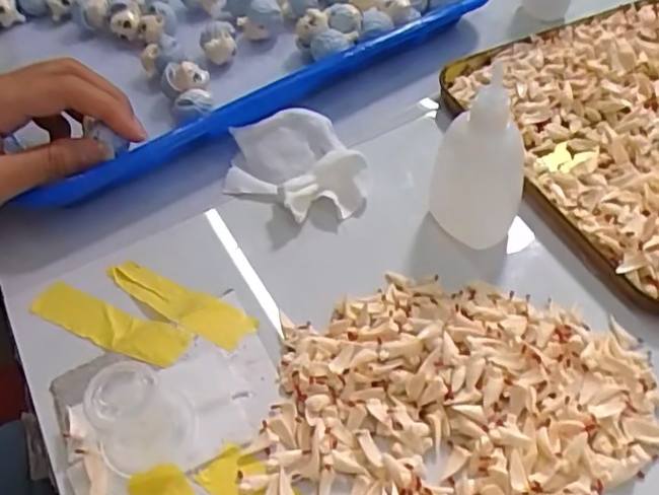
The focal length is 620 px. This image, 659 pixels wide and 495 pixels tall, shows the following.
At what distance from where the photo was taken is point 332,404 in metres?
0.258

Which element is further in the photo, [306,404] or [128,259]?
[128,259]

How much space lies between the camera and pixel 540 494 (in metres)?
0.230

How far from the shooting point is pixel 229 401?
26.1cm

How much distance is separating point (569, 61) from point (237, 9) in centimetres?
22.1

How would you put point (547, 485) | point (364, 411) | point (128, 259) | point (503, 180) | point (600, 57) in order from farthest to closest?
point (600, 57) > point (128, 259) > point (503, 180) > point (364, 411) > point (547, 485)

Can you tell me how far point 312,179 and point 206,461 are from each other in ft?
0.491

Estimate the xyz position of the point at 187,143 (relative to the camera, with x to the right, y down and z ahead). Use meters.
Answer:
(-0.082, -0.060, 0.355)

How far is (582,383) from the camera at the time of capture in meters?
0.255

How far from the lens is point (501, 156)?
276mm

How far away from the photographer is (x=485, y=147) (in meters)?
0.276

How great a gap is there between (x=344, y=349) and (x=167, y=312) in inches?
3.54

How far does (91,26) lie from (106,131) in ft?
0.488

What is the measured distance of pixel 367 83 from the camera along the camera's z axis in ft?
1.310

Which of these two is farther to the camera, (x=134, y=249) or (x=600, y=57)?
(x=600, y=57)

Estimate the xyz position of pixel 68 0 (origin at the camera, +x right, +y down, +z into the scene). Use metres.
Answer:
(-0.186, -0.175, 0.439)

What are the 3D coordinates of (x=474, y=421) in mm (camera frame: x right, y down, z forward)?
(58, 69, 245)

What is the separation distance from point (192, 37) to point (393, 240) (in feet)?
0.670

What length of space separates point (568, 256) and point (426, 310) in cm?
7.8

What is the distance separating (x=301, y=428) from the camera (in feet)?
0.819

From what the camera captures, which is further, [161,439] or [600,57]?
[600,57]

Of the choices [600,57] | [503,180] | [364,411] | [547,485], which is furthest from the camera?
[600,57]

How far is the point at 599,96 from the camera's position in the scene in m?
0.360
